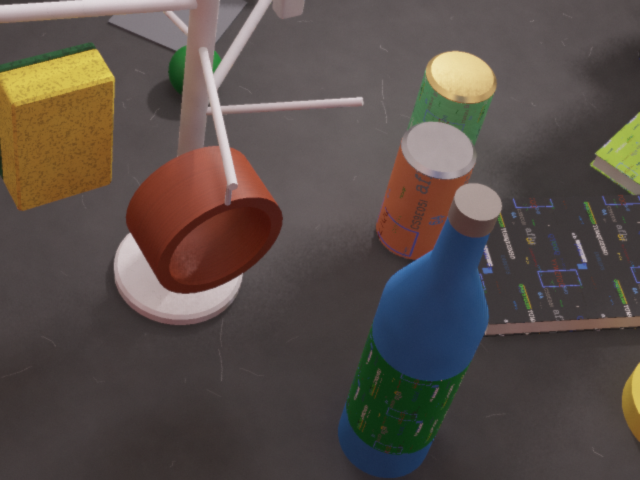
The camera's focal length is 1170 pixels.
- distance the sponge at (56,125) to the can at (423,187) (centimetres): 35.5
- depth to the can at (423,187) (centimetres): 99.2
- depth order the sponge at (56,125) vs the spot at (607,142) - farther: spot at (607,142)
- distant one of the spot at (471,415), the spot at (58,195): spot at (471,415)
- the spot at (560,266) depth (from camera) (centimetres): 106.9
